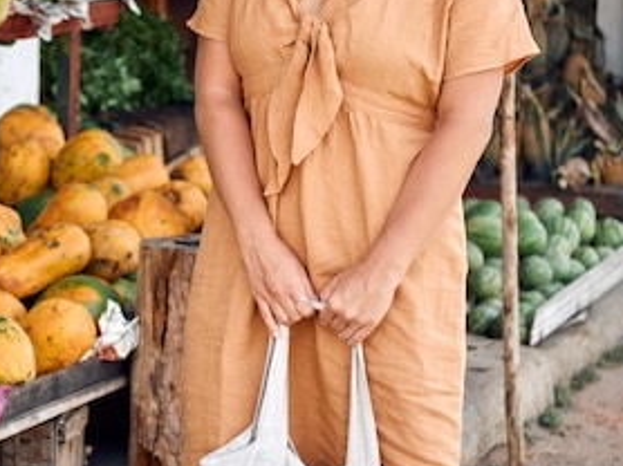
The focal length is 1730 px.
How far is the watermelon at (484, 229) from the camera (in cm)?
632.4
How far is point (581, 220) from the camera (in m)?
7.012
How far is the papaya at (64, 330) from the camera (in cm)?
428.9
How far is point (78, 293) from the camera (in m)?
4.441
